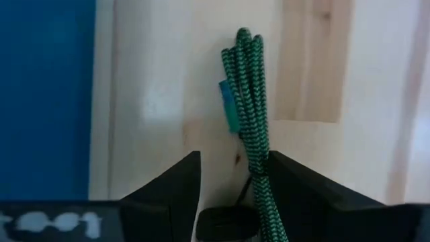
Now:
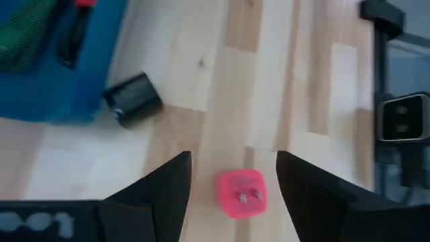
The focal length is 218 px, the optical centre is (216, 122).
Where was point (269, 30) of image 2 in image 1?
[364, 62]
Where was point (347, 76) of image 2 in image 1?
out of view
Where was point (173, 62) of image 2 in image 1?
hidden
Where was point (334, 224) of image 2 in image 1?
on the gripper
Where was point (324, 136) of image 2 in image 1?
out of view
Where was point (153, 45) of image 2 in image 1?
[153, 132]
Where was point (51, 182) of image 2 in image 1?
out of view
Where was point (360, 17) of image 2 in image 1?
out of view
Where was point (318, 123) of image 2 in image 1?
out of view
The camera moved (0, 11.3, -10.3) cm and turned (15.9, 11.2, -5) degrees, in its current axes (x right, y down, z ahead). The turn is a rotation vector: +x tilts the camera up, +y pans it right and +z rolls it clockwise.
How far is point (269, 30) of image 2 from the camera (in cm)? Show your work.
Match in image 1: (364, 62)
Lens distortion: small
With the camera's turn undone = (364, 62) rotated by (-15.9, -11.2, 5) degrees = (307, 137)
Parallax in y = 137 - 30 = 107 px
Pixels from centre = 137 - 122 = 15 px
Depth = (focal length * move down - pixels from centre * move ahead) / parallax = (218 * 11.3 - 15 * (-10.3)) / 107 = (2463.4 - (-154.5)) / 107 = 2617.9 / 107 = 24.5 cm
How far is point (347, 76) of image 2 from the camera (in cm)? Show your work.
Match in image 1: out of view, so can't triangulate
Estimated depth ≈ 25.0 cm
